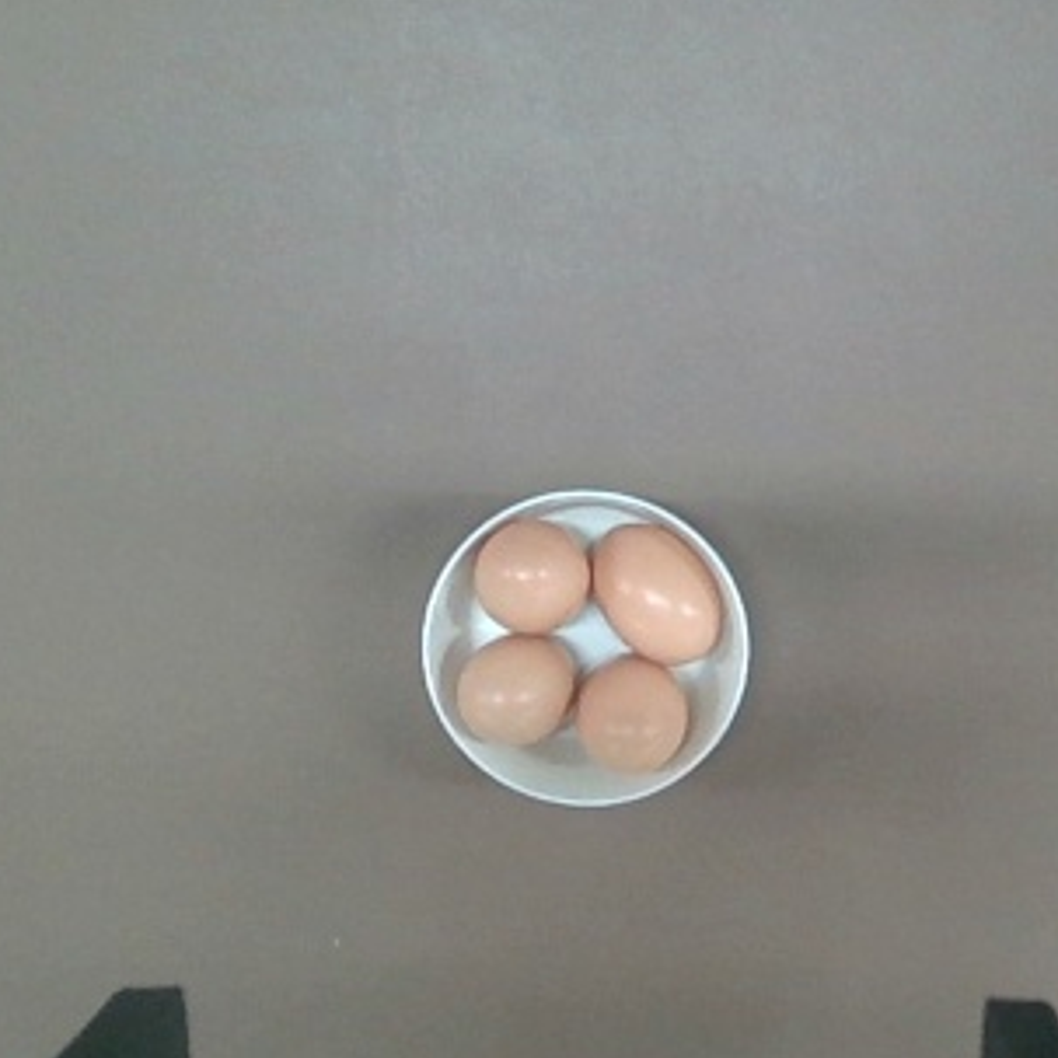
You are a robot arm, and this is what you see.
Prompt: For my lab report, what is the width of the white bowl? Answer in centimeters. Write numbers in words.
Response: twelve centimetres

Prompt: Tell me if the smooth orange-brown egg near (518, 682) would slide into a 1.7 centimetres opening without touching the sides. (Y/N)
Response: N

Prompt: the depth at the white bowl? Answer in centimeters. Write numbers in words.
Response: fifty-one centimetres

